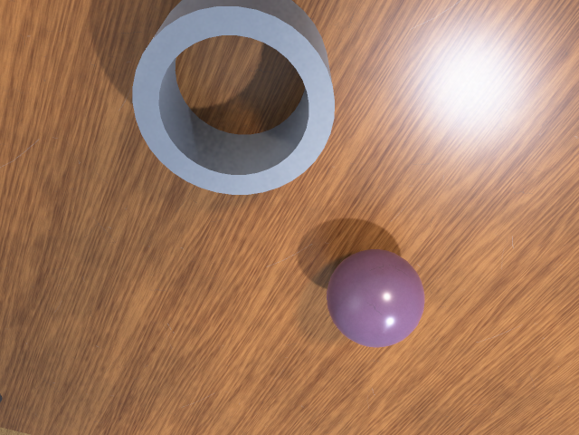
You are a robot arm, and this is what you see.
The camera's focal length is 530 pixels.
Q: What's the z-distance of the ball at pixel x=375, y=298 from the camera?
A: 13.2 inches
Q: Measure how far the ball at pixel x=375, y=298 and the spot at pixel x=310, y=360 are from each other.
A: 5.8 inches
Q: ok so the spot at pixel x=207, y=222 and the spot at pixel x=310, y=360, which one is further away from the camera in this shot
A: the spot at pixel x=310, y=360
